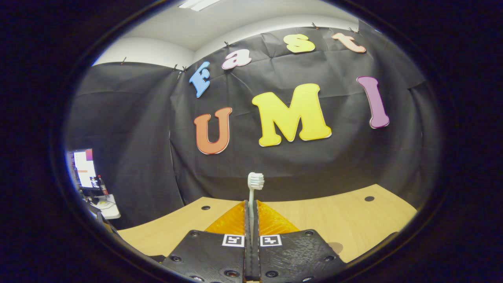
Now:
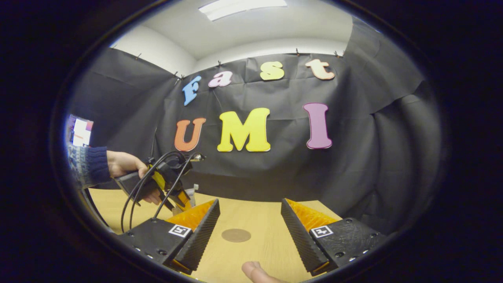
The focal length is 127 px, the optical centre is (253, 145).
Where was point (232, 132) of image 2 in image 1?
[275, 119]
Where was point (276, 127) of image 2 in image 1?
[331, 106]
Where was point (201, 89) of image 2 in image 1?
[213, 74]
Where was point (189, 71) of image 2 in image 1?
[190, 62]
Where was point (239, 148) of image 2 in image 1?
[290, 139]
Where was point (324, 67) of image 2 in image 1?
[351, 40]
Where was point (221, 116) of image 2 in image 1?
[253, 100]
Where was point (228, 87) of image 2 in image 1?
[250, 65]
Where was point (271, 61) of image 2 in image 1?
[292, 34]
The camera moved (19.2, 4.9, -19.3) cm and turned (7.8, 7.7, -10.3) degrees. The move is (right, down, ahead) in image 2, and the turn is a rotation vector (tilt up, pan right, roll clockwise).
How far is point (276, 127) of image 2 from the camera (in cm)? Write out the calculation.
Same point in image 1: (331, 106)
Lens distortion: too large to triangulate
Depth by eye ≈ 74.8 cm
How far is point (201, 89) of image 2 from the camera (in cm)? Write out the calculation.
Same point in image 1: (213, 74)
Lens distortion: too large to triangulate
Depth by eye ≈ 103.8 cm
